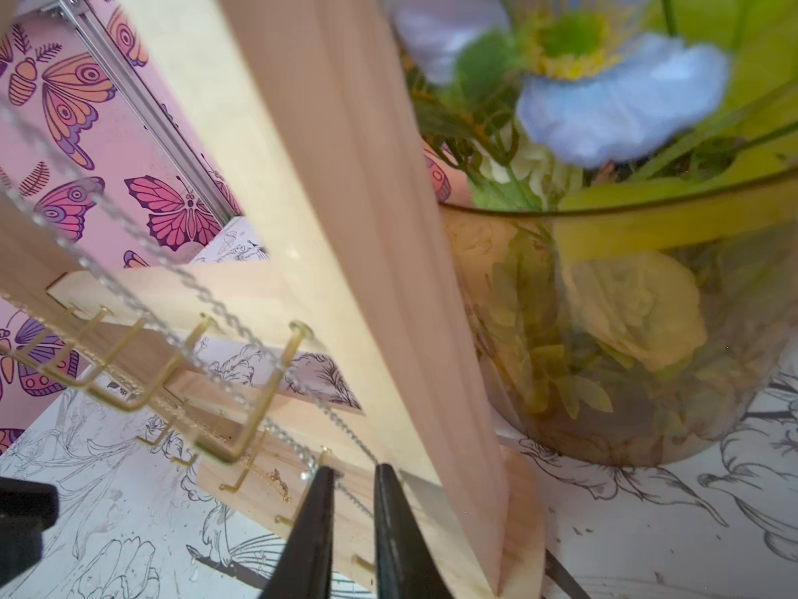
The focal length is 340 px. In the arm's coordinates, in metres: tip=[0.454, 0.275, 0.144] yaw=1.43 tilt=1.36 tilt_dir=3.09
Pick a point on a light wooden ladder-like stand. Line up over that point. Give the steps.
Light wooden ladder-like stand: pixel (286, 78)
Where the gripper would land: (457, 595)
Gap right in the picture ≈ 0.030 m, ignoring height (the point only appears left of the landing spot because of the viewpoint)
Gap up in the picture ≈ 0.002 m
Picture right, in the arm's axes = (cos(yaw), sin(yaw)) = (cos(1.43), sin(1.43)) = (0.140, 0.990)
Picture up, in the arm's axes = (-sin(yaw), cos(yaw)) = (-0.990, 0.140)
Move = gap right × picture right + gap up × picture up = 0.030 × (0.140, 0.990) + 0.002 × (-0.990, 0.140) = (0.002, 0.030) m
Target = tip + move = (0.454, 0.275) + (0.002, 0.030) = (0.456, 0.305) m
Distance to move = √(0.002² + 0.030²) = 0.030 m
Lined up to begin with (within 0.02 m)? 0.030 ≥ 0.02, so no
